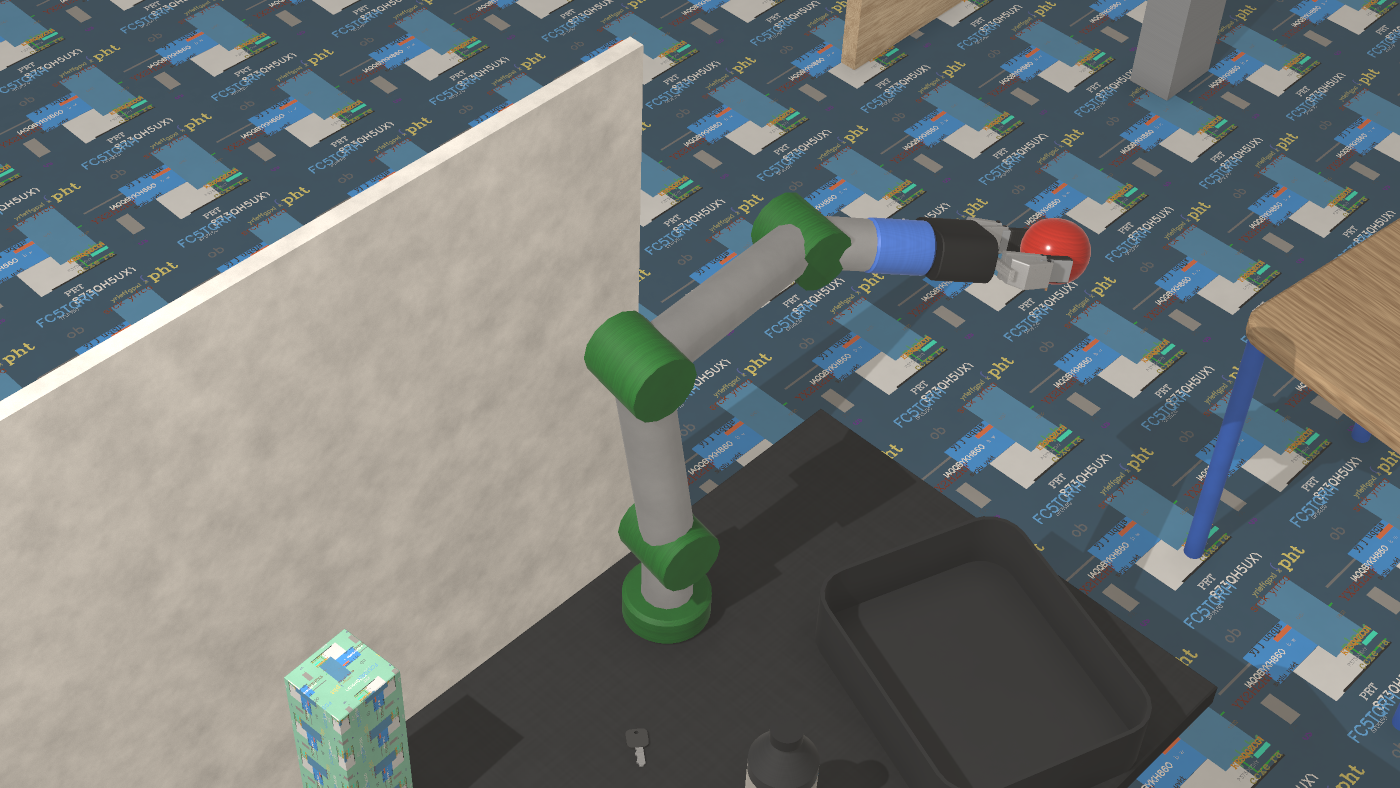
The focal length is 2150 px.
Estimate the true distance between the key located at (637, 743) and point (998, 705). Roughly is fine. ~0.4 m
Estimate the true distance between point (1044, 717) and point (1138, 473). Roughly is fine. ~1.2 m
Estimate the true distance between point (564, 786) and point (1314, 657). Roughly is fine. ~1.4 m
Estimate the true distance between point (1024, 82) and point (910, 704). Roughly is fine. ~2.0 m
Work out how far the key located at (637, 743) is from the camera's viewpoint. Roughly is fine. ~2.0 m
